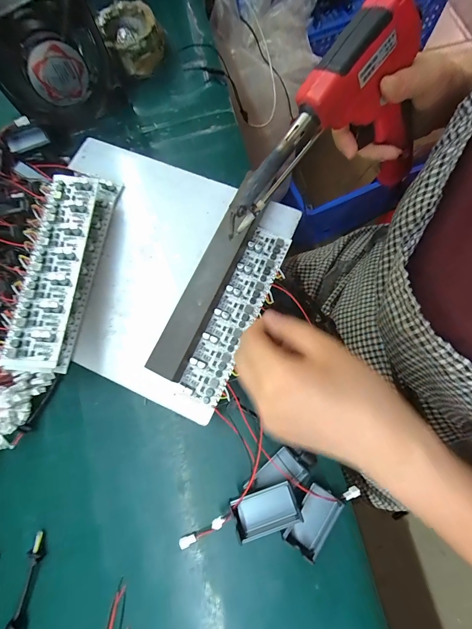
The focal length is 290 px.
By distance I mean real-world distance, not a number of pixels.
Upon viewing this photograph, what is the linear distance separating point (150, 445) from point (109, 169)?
284 mm

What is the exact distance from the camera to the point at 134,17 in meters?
0.377

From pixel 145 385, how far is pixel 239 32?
2.525ft

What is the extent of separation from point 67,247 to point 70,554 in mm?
266

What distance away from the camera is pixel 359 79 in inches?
7.82

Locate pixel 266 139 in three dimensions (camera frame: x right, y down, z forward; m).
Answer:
(0.071, -0.408, 0.678)

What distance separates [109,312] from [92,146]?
194mm

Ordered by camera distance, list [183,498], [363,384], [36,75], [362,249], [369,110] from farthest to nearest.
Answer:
1. [362,249]
2. [36,75]
3. [183,498]
4. [369,110]
5. [363,384]

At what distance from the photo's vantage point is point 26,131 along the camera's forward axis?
33.0cm

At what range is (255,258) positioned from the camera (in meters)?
0.276

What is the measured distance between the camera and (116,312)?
0.903 feet

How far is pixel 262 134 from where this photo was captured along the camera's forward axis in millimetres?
661

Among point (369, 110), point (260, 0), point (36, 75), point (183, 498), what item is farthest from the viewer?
point (260, 0)

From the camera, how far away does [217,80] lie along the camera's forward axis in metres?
0.375

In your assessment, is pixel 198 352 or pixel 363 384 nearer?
pixel 363 384

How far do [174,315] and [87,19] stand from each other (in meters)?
0.323

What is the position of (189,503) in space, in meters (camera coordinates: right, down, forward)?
(-0.041, 0.168, 0.258)

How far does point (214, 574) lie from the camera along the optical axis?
24.3cm

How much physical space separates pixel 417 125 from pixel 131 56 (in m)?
0.341

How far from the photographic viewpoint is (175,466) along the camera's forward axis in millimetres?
268

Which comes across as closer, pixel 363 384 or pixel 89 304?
pixel 363 384

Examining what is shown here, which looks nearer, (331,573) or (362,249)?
(331,573)

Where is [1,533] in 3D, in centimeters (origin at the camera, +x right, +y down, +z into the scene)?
(-21.0, 19.6, 26.0)
